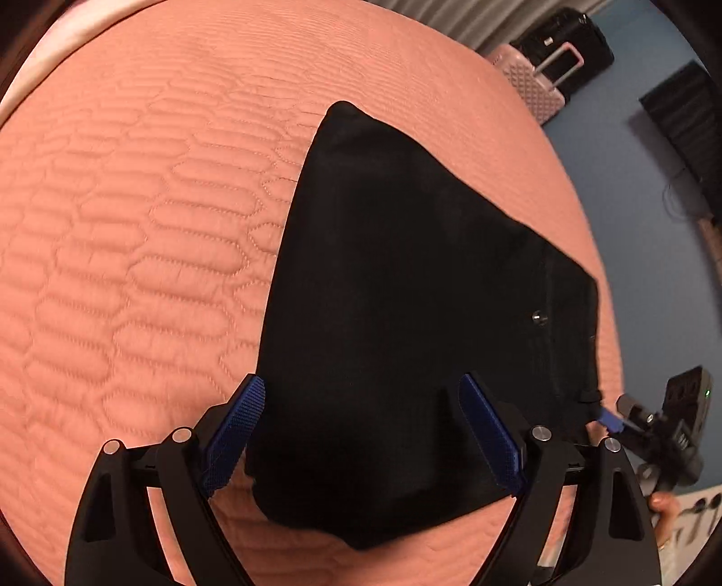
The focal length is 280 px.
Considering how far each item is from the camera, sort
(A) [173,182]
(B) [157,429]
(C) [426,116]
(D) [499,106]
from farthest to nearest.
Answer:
(D) [499,106] > (C) [426,116] > (A) [173,182] > (B) [157,429]

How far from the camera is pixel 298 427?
13.4cm

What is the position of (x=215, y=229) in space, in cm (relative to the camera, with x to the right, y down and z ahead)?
(-9.1, -4.4, 15.2)

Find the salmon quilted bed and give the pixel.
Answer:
[136,226]

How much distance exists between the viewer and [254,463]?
12.1cm

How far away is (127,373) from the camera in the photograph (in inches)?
4.09

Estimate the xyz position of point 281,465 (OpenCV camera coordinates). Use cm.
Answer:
(-4.3, 8.7, 12.4)

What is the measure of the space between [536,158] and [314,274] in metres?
0.649

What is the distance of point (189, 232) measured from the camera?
0.144 metres

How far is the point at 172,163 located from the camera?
0.148 m

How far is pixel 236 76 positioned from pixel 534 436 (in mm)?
372

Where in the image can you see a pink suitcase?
[533, 86]

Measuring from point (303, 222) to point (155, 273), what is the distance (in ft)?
0.326

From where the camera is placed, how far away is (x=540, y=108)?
100.1 cm

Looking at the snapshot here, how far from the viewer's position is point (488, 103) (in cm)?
51.8

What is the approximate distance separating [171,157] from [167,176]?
0.75 inches

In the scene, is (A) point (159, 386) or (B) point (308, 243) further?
(B) point (308, 243)

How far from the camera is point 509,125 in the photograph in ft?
1.687

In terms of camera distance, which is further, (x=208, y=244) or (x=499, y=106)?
(x=499, y=106)
